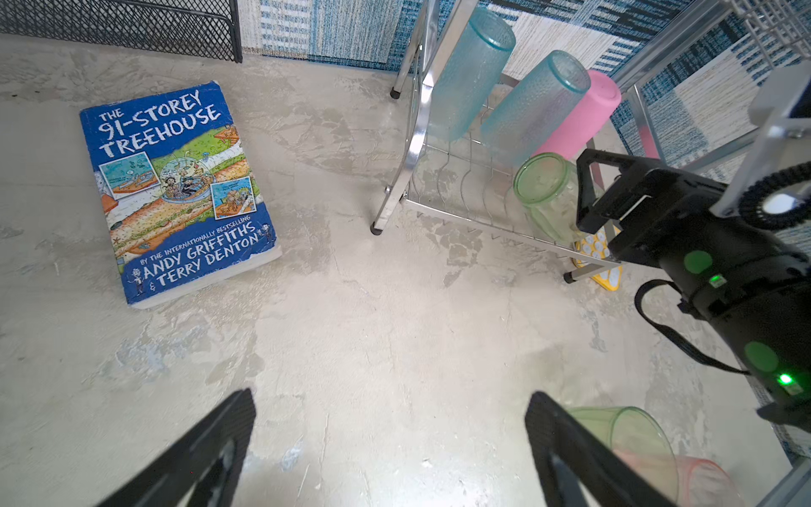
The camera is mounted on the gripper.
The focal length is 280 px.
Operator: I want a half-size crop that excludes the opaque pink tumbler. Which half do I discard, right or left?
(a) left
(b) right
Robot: b
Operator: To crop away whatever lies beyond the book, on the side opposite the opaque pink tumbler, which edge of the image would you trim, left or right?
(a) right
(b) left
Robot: b
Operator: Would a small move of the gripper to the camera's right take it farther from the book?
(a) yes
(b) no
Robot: a
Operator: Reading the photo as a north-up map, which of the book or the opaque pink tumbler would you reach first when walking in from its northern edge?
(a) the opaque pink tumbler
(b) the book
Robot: a
